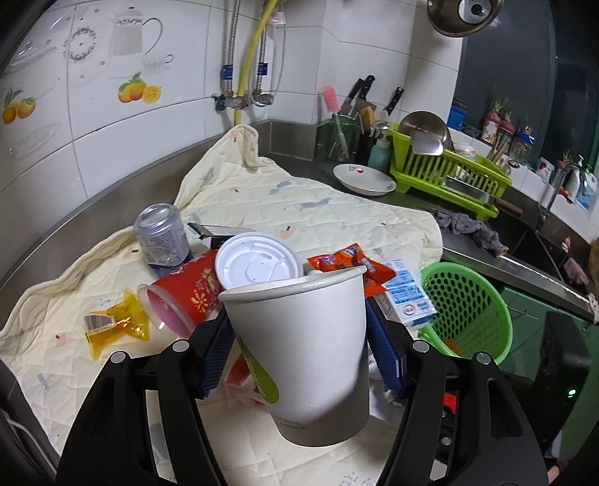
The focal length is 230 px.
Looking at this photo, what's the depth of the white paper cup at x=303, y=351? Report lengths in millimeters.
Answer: 78 mm
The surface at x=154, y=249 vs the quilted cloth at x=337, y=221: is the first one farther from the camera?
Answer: nope
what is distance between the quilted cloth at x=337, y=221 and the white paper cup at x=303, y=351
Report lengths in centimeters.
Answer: 40.5 cm
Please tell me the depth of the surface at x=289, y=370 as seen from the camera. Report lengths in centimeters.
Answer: 7.9 cm
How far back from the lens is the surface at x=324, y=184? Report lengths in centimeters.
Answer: 59.1 cm
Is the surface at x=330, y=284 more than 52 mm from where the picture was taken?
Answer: yep
